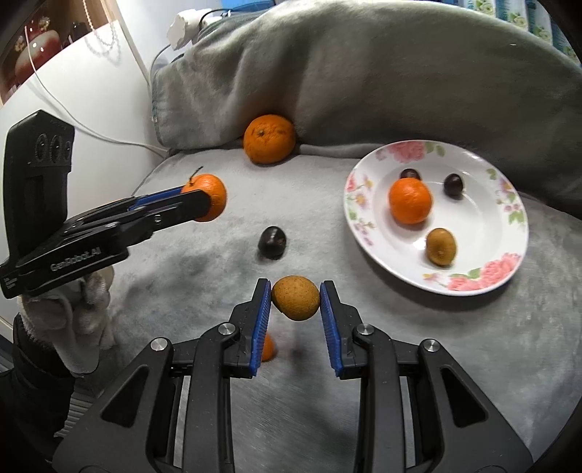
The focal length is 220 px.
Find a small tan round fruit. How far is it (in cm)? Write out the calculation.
Location: (295, 297)
Endpoints: (279, 279), (314, 314)
Size in the image = sqrt((314 - 279)**2 + (314 - 279)**2) = 49 px
Physical size ~ 2.7 cm
Distance = focal length * physical size / size in the image = 220 * 2.7 / 49 = 12.1 cm
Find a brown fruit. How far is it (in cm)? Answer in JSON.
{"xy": [441, 246], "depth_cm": 13.8}
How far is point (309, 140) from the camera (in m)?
0.300
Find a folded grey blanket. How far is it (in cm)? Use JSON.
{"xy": [364, 73], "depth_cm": 17.5}
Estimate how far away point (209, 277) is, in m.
0.207
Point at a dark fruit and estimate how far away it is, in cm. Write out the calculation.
Location: (272, 242)
Endpoints: (267, 258), (278, 227)
Size in the image = sqrt((278 - 267)**2 + (258 - 227)**2) = 33 px
Physical size ~ 3.0 cm
Distance = focal length * physical size / size in the image = 220 * 3.0 / 33 = 20.0 cm
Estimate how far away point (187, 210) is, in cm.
13.1
